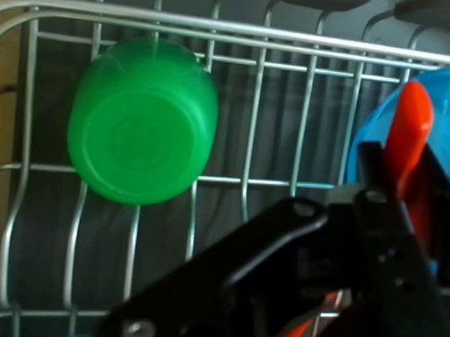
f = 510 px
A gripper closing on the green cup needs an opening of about 59 mm.
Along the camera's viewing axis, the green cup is 209 mm out.
